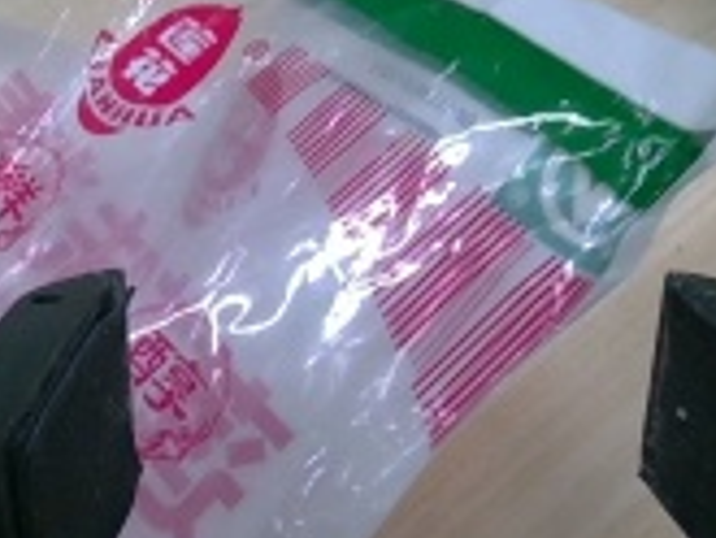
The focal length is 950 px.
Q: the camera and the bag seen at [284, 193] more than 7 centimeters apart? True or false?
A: True
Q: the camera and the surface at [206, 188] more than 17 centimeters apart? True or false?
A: False
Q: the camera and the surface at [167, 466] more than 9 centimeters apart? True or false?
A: True
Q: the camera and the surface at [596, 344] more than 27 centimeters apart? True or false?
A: False
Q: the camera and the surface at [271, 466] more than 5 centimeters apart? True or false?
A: True
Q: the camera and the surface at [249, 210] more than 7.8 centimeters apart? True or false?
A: True
